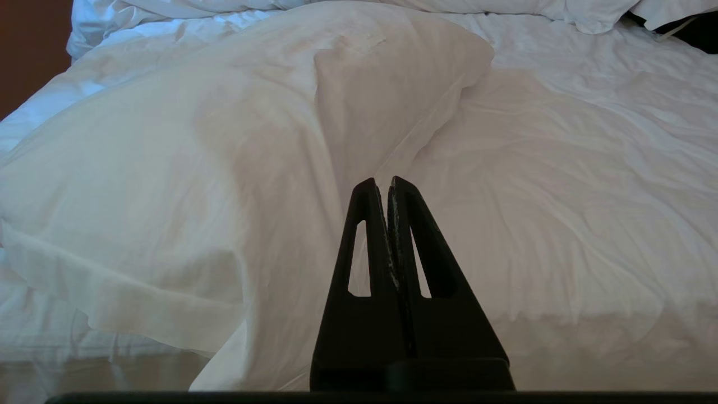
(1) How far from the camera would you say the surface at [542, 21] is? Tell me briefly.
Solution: It's 1096 mm away.
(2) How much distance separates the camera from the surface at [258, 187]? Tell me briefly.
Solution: Roughly 278 mm from the viewpoint.
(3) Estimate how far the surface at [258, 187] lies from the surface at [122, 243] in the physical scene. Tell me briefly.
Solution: About 106 mm.
